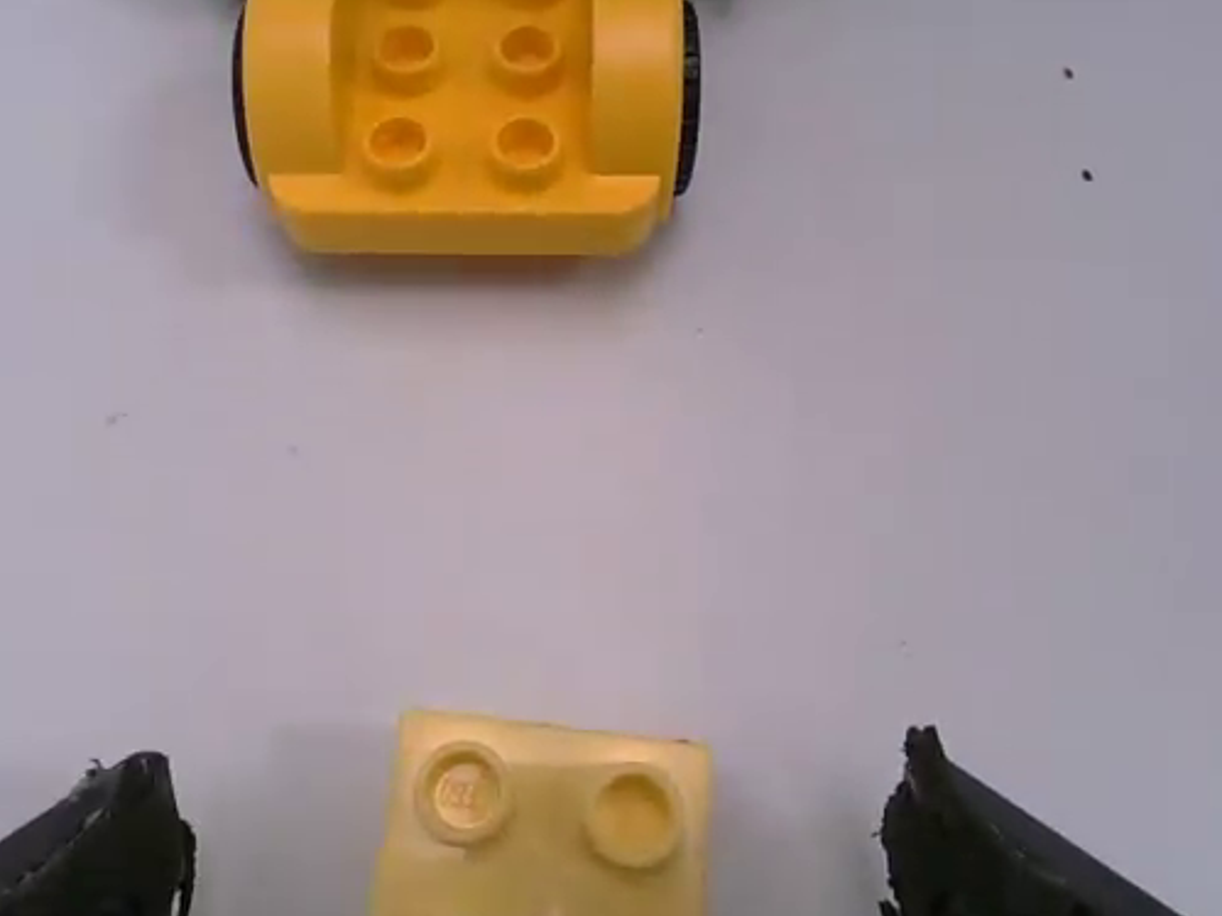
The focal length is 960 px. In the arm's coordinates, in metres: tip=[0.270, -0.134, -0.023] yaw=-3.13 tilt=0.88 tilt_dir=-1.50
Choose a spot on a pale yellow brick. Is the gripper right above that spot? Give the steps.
Pale yellow brick: at (539, 909)
Where the gripper would land: (527, 811)
Gap right in the image: about 0.002 m
Gap up in the image: about -0.009 m
Image right, in the arm's axes = (cos(yaw), sin(yaw)) = (cos(-3.13), sin(-3.13)) = (-1.000, -0.012)
Image up, in the arm's axes = (-sin(yaw), cos(yaw)) = (0.012, -1.000)
Move = gap right * image right + gap up * image up = 0.002 * (-1.000, -0.012) + (-0.009) * (0.012, -1.000) = (-0.002, 0.009) m
New position = tip + move = (0.270, -0.134) + (-0.002, 0.009) = (0.268, -0.125) m
Distance to move = sqrt((-0.002)^2 + 0.009^2) = 0.009 m
Lined up (within 0.02 m)? 0.009 < 0.02, so yes
